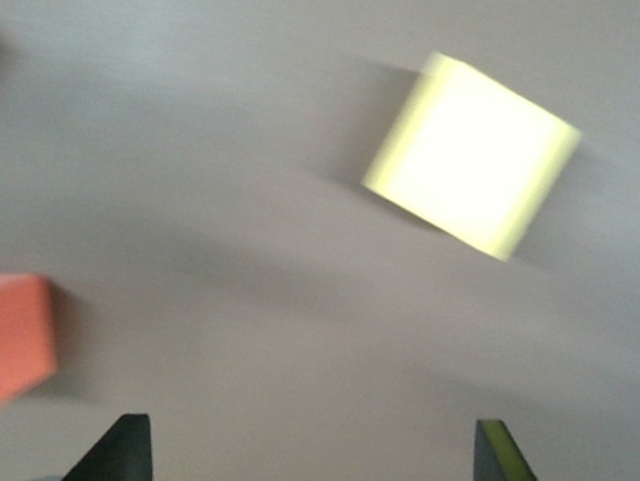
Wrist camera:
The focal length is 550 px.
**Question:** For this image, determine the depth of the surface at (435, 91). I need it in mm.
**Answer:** Roughly 222 millimetres.

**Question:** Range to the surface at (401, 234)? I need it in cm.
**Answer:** Roughly 29.1 centimetres.

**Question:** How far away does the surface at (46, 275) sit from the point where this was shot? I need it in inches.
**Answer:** Roughly 12.8 inches.

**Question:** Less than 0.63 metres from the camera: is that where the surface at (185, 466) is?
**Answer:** Yes.

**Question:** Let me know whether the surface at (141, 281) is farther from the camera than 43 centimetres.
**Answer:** No.

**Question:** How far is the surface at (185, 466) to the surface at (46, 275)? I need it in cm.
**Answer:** Roughly 13.8 centimetres.

